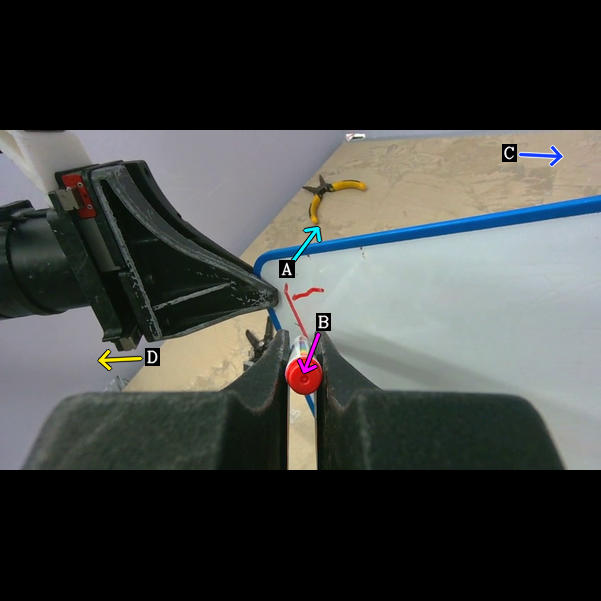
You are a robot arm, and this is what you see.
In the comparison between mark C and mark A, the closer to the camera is mark C.
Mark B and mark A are 0.48 meters apart.
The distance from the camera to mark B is 0.09 meters.
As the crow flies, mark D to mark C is 0.77 meters.
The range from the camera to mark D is 0.54 meters.
